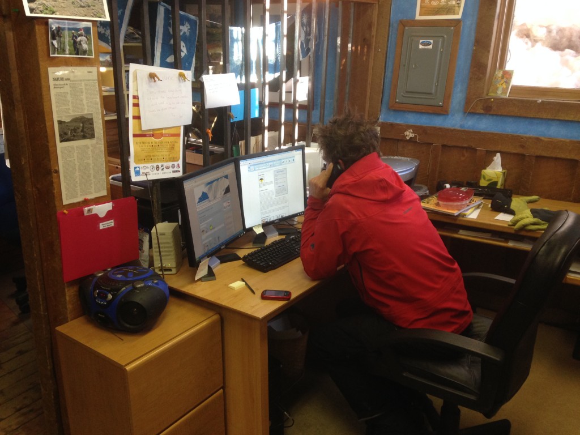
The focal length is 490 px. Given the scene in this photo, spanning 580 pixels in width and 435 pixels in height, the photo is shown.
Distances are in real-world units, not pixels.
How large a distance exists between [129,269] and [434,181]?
196cm

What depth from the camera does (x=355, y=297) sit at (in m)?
2.24

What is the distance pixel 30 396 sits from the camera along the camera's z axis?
85.6 inches

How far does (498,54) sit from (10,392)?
9.85ft

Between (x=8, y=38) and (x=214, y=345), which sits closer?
(x=8, y=38)

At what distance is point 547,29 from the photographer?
8.57ft

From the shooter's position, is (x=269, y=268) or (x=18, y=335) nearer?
(x=269, y=268)

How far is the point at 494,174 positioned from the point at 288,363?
4.98 feet

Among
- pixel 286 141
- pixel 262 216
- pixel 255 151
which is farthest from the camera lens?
pixel 286 141

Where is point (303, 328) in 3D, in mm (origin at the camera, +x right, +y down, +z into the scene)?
(60, 505, 2211)

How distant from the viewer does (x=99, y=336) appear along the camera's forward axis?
59.4 inches

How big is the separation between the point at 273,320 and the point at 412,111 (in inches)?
59.6

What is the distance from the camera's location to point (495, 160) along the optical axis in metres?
2.68

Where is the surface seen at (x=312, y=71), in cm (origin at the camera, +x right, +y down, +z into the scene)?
(13, -85, 283)

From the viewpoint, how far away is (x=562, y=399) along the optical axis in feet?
7.30

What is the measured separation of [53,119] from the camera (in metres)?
1.45

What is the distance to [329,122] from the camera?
75.7 inches

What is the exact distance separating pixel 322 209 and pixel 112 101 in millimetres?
2338

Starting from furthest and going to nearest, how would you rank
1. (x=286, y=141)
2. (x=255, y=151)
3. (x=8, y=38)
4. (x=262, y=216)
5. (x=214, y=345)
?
(x=286, y=141)
(x=255, y=151)
(x=262, y=216)
(x=214, y=345)
(x=8, y=38)

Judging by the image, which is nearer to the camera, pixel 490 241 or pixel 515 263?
pixel 490 241

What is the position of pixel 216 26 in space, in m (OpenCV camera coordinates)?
(-0.36, -0.93, 2.37)

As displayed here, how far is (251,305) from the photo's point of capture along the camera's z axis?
1.59m

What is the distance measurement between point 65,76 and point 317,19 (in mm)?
1897
